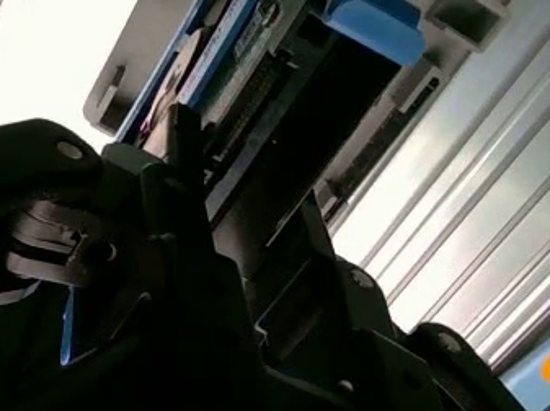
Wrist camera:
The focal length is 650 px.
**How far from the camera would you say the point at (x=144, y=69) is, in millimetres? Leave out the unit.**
443

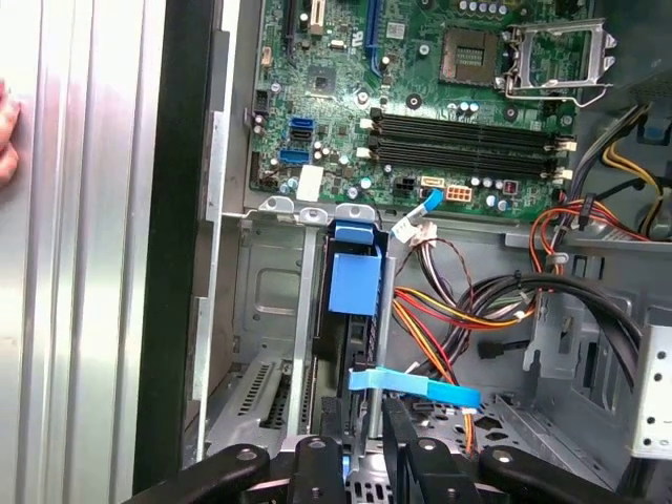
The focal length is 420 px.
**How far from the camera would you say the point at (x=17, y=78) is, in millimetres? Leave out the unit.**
326

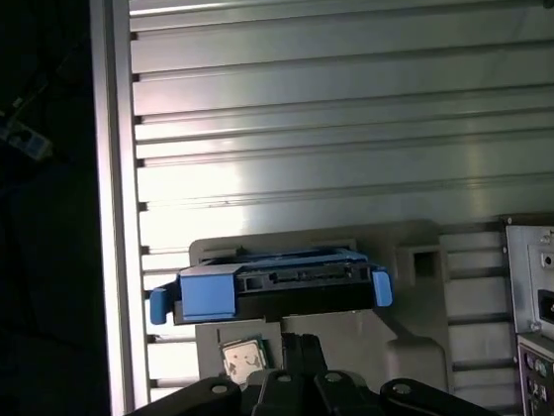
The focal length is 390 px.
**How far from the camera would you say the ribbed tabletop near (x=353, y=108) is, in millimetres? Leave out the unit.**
350

